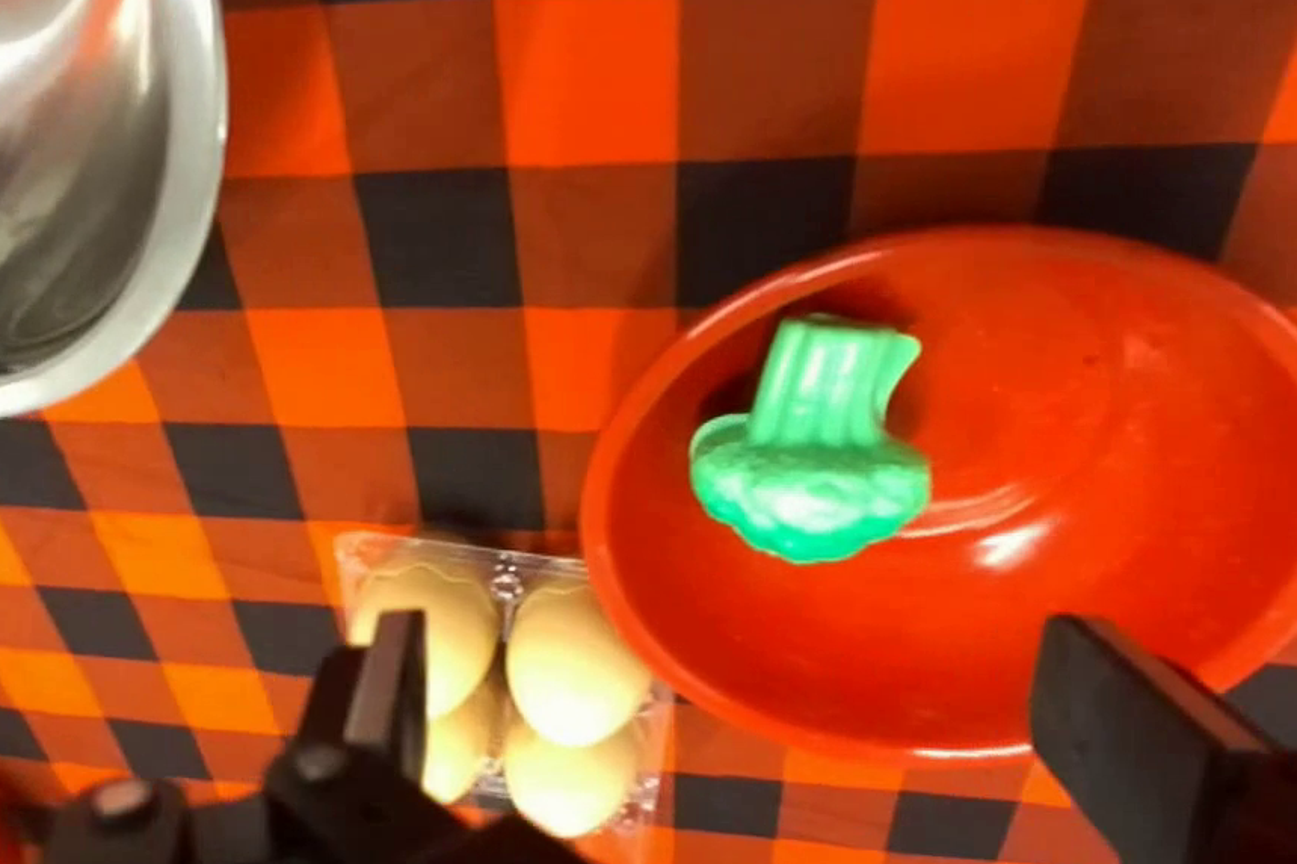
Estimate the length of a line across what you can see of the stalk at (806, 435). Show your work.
Physical span: about 5.8 cm
Edges: (797, 319), (817, 561)
Span in pixels = sqrt((817 - 797)^2 + (561 - 319)^2) = 243 px
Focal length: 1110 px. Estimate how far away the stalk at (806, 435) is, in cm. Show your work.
Distance = focal length * physical span / span in pixels = 1110 * 5.8 / 243 = 26.5 cm
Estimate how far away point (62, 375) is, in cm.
23.9
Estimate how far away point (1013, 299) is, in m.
0.263
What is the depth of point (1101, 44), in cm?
22.7
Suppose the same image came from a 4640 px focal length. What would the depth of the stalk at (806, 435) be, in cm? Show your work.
Distance = focal length * physical span / span in pixels = 4640 * 5.8 / 243 = 110.7 cm
